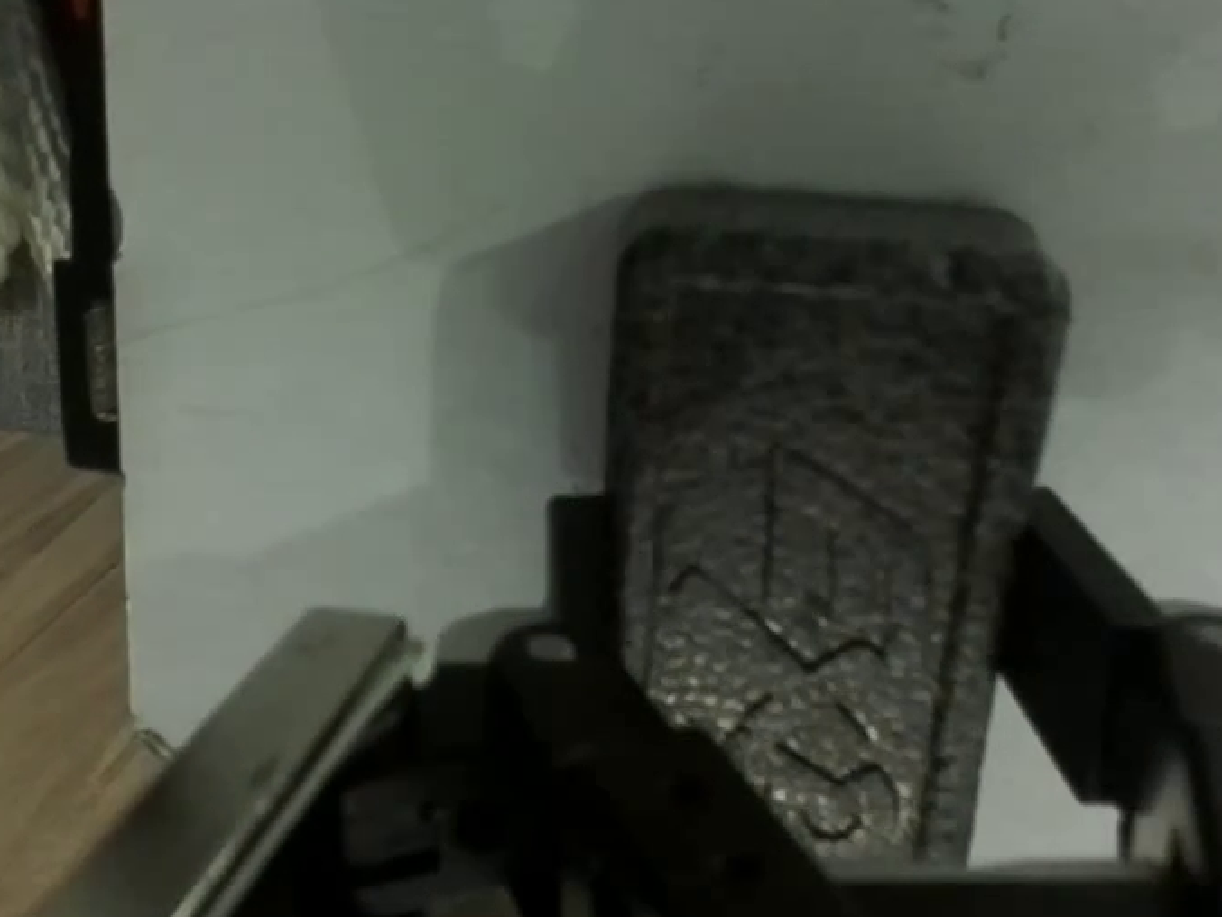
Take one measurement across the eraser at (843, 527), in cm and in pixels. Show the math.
Real size ~ 4.8 cm
Edges: (610, 511), (1013, 540)
Size in the image = sqrt((1013 - 610)**2 + (540 - 511)**2) = 404 px
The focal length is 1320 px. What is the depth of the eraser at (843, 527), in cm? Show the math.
Depth = focal length * real size / size in the image = 1320 * 4.8 / 404 = 15.7 cm
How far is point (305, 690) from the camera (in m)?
0.113
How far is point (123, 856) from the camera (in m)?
0.093
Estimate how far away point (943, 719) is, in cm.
16.4
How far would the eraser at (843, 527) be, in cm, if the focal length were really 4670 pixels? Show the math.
Depth = focal length * real size / size in the image = 4670 * 4.8 / 404 = 55.5 cm
